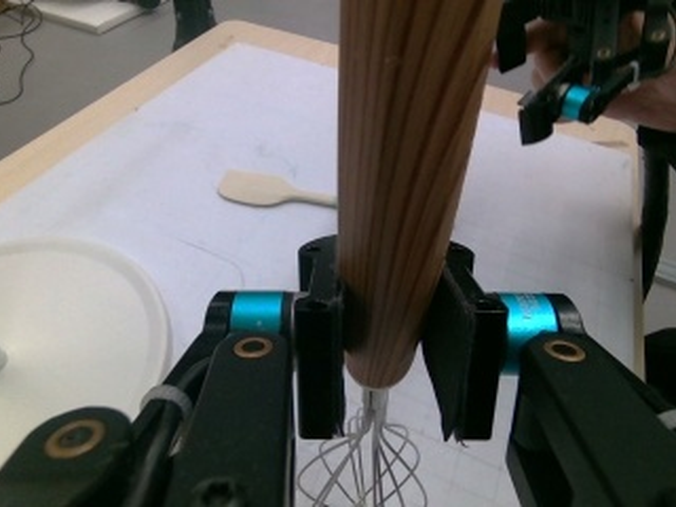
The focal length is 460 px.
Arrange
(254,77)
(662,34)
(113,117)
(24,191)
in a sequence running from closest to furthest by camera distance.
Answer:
(662,34) < (24,191) < (113,117) < (254,77)

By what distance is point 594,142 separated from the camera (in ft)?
1.665

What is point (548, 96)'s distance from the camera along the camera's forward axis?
0.218 m

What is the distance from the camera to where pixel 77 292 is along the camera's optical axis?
314mm

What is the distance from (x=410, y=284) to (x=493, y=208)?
0.363m

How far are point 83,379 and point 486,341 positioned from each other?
273 millimetres

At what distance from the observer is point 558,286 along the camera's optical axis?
36.3 centimetres

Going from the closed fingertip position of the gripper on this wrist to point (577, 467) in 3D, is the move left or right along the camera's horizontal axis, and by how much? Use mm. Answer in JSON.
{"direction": "right", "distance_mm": 19}

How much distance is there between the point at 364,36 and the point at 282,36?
663 millimetres

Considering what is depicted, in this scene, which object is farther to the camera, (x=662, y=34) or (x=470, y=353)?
(x=662, y=34)

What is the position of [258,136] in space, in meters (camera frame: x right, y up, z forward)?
(-0.081, 0.120, 0.469)

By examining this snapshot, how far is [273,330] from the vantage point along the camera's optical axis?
0.274 feet

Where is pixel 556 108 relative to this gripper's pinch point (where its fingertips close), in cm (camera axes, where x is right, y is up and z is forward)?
(9.5, 7.7, 10.5)

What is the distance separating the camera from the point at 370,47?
60 millimetres

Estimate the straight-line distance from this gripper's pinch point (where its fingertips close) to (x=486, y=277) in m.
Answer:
0.273

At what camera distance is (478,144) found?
1.601 feet

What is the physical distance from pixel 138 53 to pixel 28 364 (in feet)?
6.394

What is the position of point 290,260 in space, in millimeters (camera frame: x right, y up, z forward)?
(-37, -6, 361)

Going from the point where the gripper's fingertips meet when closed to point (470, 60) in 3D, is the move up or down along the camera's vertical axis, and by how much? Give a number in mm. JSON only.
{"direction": "up", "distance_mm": 33}

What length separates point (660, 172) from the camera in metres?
0.419

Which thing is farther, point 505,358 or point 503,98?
point 503,98

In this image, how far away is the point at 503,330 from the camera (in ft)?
0.251

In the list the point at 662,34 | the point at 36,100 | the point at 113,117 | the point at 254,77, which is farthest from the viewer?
the point at 36,100

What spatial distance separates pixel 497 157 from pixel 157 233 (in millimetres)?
339

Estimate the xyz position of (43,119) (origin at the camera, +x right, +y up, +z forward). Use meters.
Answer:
(-0.998, 0.455, 1.543)

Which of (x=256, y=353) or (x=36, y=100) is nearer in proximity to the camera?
(x=256, y=353)

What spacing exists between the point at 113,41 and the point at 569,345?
2.310 metres
